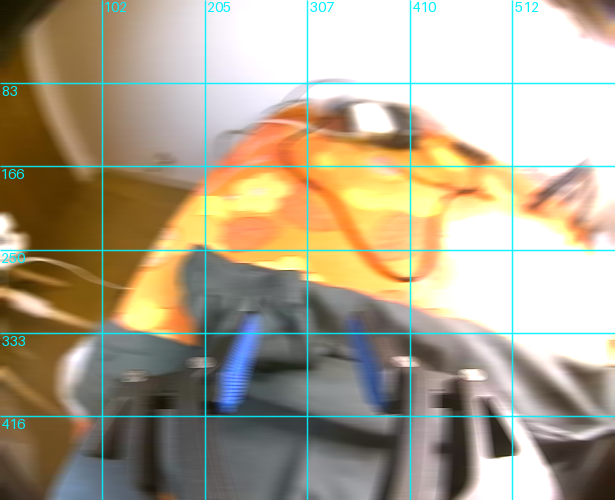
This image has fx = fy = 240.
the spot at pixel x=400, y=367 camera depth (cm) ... 7
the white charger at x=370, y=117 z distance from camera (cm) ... 29
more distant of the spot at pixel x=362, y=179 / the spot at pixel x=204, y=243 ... spot at pixel x=362, y=179
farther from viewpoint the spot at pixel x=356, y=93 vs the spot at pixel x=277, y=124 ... spot at pixel x=277, y=124
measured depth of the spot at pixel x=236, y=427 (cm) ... 13
